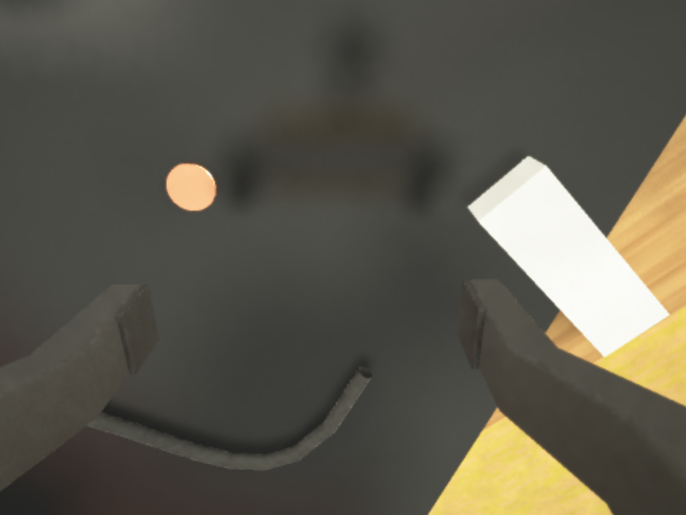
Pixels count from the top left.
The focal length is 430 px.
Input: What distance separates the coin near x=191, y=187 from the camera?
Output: about 16.1 cm
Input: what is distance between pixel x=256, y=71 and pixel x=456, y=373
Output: about 15.1 cm
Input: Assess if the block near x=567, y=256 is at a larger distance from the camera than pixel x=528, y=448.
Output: no
